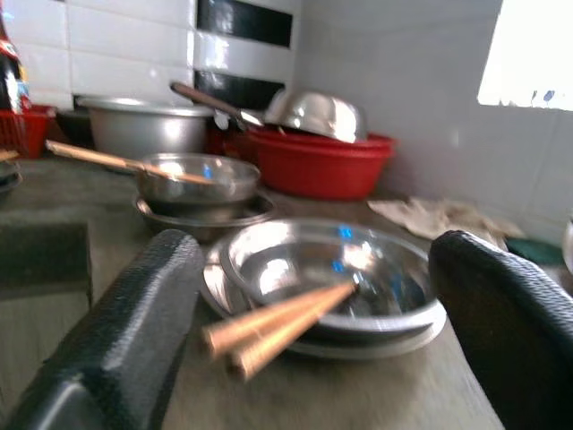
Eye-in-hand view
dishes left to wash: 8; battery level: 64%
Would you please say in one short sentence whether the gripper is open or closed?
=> The gripper is open.
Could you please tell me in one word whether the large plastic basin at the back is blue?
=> No
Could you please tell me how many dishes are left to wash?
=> 8 dishes
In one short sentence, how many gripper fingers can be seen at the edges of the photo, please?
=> There are two gripper fingers.
How much greater is the camera distance to the chopsticks at (286, 326) than to the surface at (147, 302) in cm? Leave out the unit.
=> 9.6
